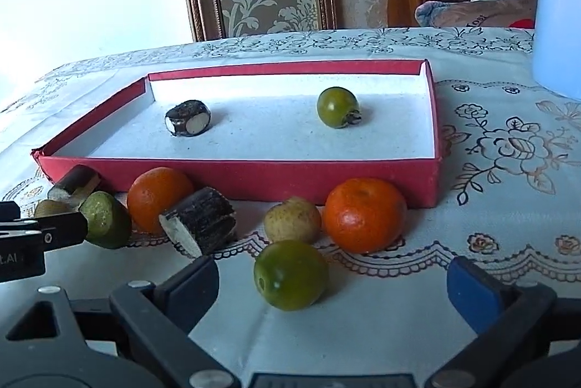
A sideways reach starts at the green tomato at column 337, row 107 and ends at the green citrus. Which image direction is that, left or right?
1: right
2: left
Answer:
2
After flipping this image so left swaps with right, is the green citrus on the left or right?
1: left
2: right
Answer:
2
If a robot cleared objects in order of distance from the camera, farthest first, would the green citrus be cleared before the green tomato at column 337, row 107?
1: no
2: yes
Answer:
1
